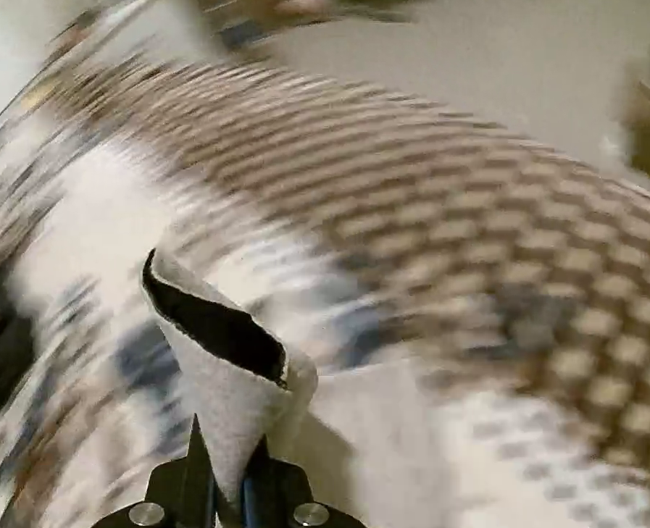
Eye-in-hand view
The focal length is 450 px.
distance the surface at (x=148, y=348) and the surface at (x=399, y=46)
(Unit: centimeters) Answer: Estimated: 104.2 centimeters.
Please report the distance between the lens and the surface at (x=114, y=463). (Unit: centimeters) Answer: Estimated at 15.9 centimeters.
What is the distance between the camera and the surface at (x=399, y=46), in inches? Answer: The depth is 39.5 inches.
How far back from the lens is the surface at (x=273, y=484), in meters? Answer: Maybe 0.086 meters.
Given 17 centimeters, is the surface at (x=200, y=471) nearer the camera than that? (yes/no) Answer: Yes
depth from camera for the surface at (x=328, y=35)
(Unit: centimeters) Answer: 116.8 centimeters or so.
